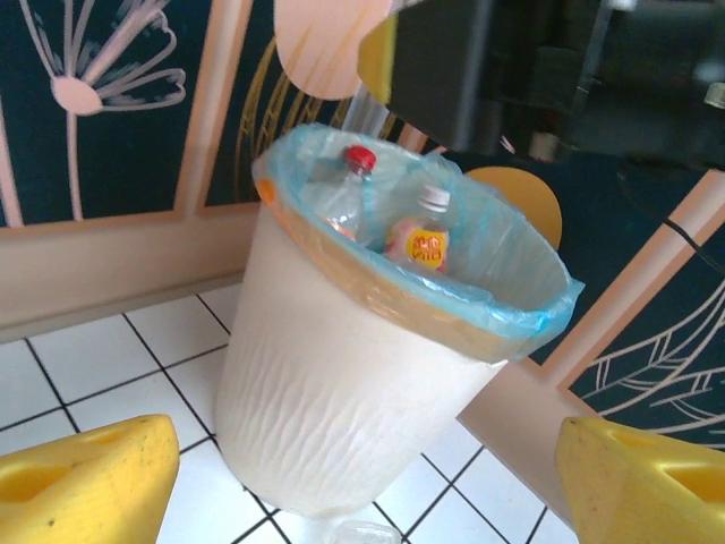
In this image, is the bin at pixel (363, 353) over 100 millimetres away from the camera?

Yes

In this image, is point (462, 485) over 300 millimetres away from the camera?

Yes

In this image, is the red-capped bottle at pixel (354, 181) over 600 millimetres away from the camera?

No

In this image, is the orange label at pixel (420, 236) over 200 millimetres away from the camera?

Yes

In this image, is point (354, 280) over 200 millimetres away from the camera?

Yes

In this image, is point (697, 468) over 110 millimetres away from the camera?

No

